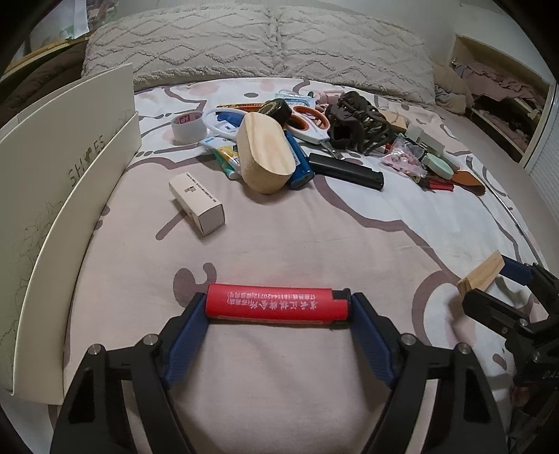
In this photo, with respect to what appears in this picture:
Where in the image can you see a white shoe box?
(66, 196)

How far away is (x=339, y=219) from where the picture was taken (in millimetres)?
154

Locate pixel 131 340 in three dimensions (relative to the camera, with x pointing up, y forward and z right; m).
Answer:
(-0.055, 0.088, -0.079)

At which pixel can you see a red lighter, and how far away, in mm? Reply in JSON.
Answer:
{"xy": [276, 306], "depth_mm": 103}

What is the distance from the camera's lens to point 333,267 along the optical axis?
130 mm

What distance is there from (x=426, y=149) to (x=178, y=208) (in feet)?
1.015

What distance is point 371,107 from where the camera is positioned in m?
0.204

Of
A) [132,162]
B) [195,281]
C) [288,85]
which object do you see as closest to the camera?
[195,281]

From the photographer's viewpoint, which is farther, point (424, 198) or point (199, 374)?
point (424, 198)

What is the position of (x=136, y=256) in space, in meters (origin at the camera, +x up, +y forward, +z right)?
(-0.011, 0.123, -0.095)

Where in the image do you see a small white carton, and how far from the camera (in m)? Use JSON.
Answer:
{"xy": [196, 203], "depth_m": 0.132}

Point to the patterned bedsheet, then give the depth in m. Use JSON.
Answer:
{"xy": [314, 244], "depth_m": 0.139}

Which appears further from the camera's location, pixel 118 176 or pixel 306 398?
pixel 118 176

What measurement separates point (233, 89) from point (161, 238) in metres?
0.324

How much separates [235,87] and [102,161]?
28.9cm

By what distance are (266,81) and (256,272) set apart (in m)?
0.381

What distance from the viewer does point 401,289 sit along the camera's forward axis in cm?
12.2

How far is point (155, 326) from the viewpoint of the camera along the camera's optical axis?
9.6 centimetres

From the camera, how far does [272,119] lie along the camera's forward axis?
183mm

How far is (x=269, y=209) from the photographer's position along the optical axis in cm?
15.8

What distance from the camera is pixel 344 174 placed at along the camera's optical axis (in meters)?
0.186
